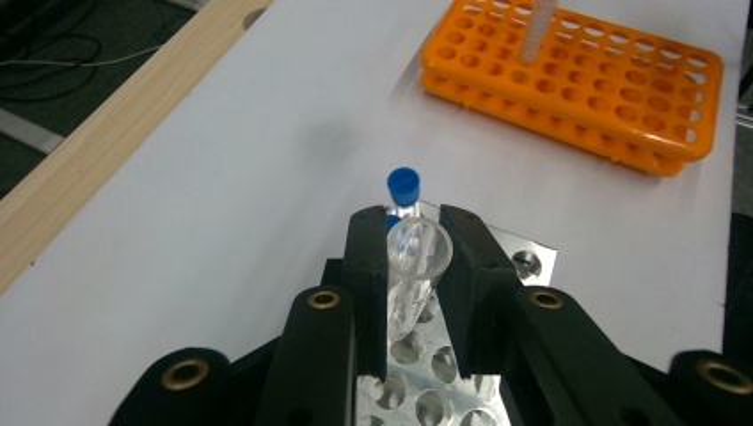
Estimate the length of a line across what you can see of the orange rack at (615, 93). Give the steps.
True span ≈ 24.1 cm
Edges: (431, 39), (715, 123)
Apparent span = √((715 − 431)² + (123 − 39)²) = 296 px
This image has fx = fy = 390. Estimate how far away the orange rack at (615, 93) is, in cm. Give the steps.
Depth = focal length × true span / apparent span = 390 × 24.1 / 296 = 31.8 cm
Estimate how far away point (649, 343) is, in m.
0.275
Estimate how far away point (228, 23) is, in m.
0.468
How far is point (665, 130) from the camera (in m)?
0.301
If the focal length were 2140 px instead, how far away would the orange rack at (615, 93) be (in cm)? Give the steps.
Depth = focal length × true span / apparent span = 2140 × 24.1 / 296 = 174.2 cm
